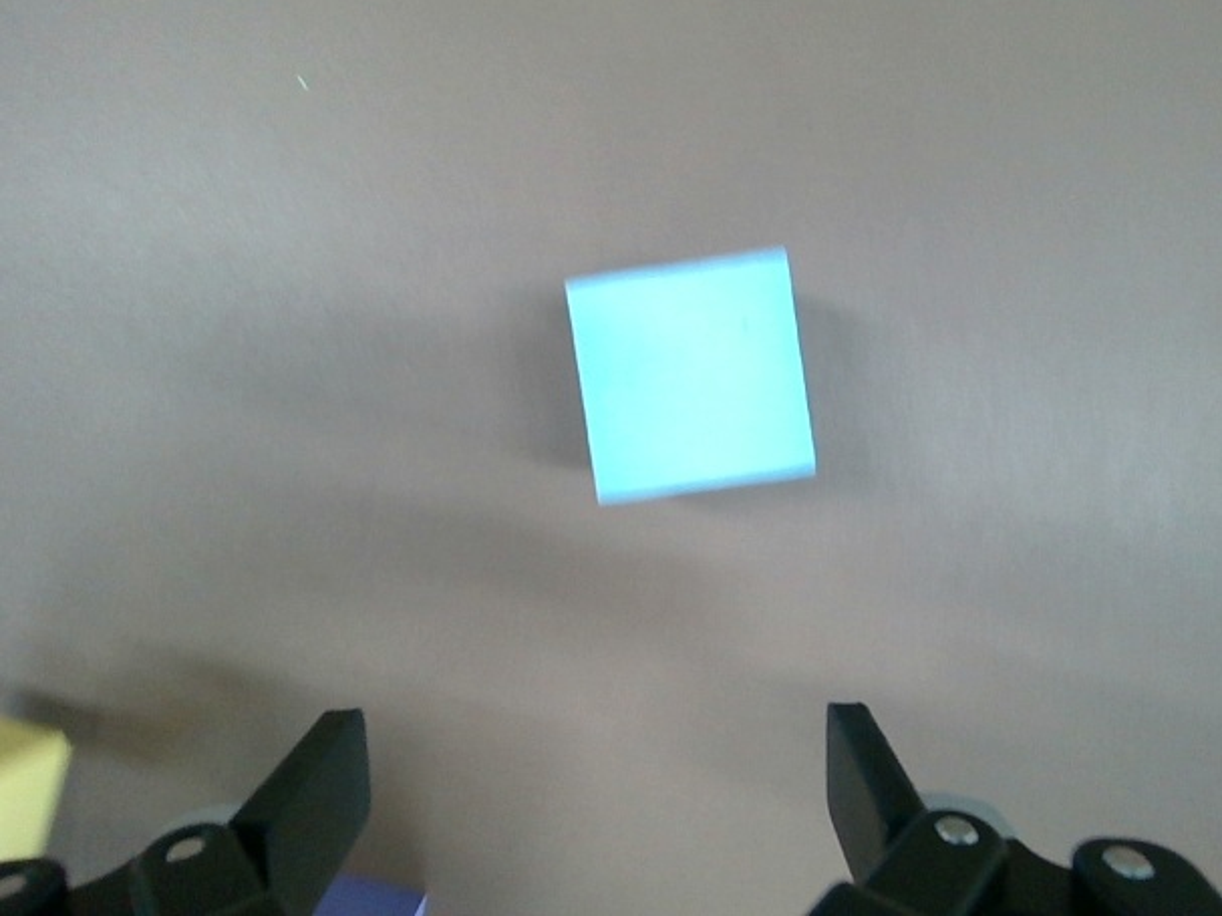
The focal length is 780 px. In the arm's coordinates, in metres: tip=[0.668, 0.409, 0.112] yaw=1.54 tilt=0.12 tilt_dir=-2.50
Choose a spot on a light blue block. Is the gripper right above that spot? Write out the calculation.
Light blue block: at (691, 373)
Spot straight below the gripper: (638, 597)
Offset right in the image ≈ 0.020 m
Offset up in the image ≈ 0.076 m
Image right, in the arm's axes = (cos(yaw), sin(yaw)) = (cos(1.54), sin(1.54)) = (0.031, 1.000)
Image up, in the arm's axes = (-sin(yaw), cos(yaw)) = (-1.000, 0.031)
Move = offset right * image right + offset up * image up = 0.020 * (0.031, 1.000) + 0.076 * (-1.000, 0.031) = (-0.075, 0.022) m
Target = tip + move = (0.668, 0.409) + (-0.075, 0.022) = (0.593, 0.431) m
Distance to move = sqrt((-0.075)^2 + 0.022^2) = 0.078 m
Lined up (within 0.02 m)? 0.078 >= 0.02, so no
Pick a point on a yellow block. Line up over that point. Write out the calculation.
Yellow block: at (33, 753)
Spot straight below the gripper: (638, 597)
Offset right in the image ≈ -0.216 m
Offset up in the image ≈ -0.055 m
Image right, in the arm's axes = (cos(yaw), sin(yaw)) = (cos(1.54), sin(1.54)) = (0.031, 1.000)
Image up, in the arm's axes = (-sin(yaw), cos(yaw)) = (-1.000, 0.031)
Move = offset right * image right + offset up * image up = -0.216 * (0.031, 1.000) + (-0.055) * (-1.000, 0.031) = (0.048, -0.218) m
Target = tip + move = (0.668, 0.409) + (0.048, -0.218) = (0.716, 0.191) m
Distance to move = sqrt(0.048^2 + (-0.218)^2) = 0.223 m
Already lined up (within 0.02 m)? 0.223 >= 0.02, so no
